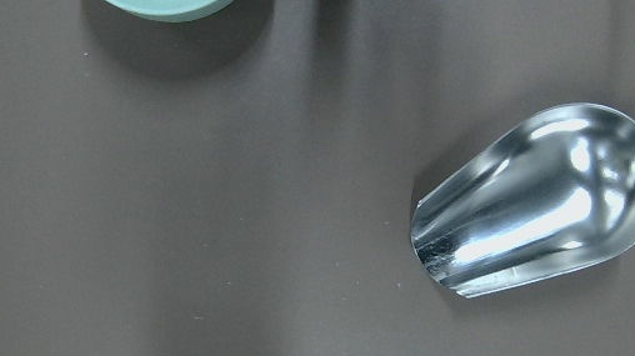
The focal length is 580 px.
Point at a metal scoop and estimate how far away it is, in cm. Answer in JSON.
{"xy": [563, 192], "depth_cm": 35.6}
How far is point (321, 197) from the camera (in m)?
0.391
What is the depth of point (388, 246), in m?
0.388
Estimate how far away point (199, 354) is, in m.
0.394
